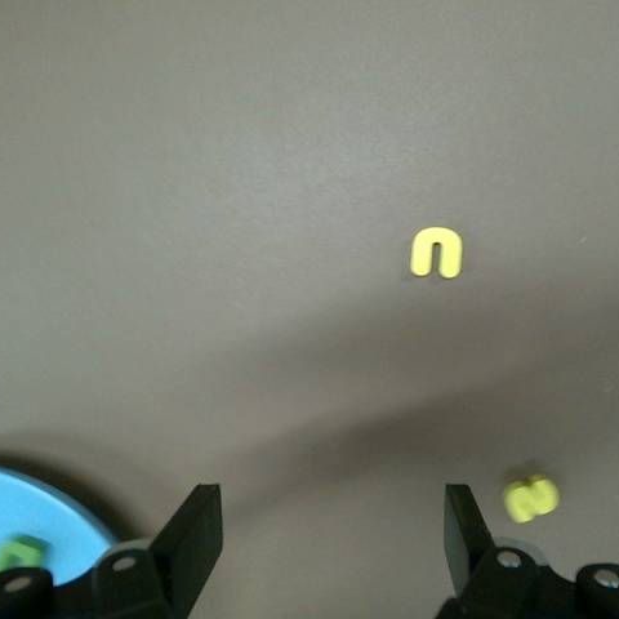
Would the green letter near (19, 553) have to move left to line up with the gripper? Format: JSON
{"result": false}
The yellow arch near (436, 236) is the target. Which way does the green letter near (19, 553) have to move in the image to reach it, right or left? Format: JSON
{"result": "right"}
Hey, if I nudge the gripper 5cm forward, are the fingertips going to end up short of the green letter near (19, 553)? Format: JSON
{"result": true}
